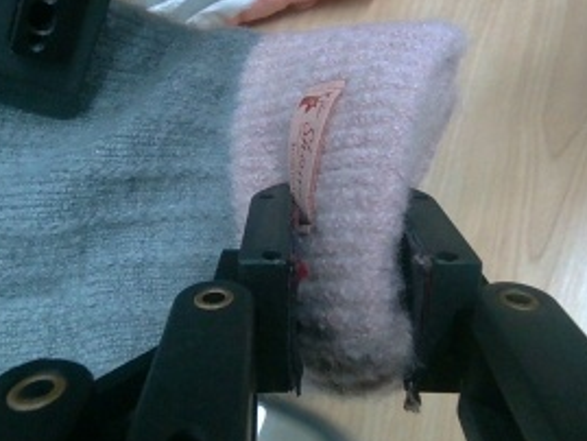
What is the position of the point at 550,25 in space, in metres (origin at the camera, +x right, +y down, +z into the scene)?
(0.152, -0.115, 0.275)

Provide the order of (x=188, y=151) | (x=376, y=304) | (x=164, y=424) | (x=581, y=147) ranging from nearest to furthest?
(x=164, y=424), (x=376, y=304), (x=188, y=151), (x=581, y=147)

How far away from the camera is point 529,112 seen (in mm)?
260

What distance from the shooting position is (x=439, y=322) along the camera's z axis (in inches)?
2.96

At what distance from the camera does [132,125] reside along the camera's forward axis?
114 millimetres

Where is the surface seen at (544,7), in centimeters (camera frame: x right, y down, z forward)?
(15.1, -12.8, 28.0)

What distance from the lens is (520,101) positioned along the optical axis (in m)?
0.26

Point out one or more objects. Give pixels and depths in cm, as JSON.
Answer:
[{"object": "pale pink cuff", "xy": [356, 134], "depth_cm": 9.4}]

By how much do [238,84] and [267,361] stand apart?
3.08 inches

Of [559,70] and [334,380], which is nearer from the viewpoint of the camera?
[334,380]

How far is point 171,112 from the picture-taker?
12.0 cm

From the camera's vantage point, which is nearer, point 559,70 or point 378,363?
point 378,363

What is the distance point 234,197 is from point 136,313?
0.108 feet

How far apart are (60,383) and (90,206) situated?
61 millimetres

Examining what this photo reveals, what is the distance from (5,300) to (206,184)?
0.171 feet

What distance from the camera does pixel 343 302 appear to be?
0.09 metres

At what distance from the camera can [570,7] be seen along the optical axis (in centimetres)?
27.5

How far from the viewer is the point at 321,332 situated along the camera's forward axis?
87 mm
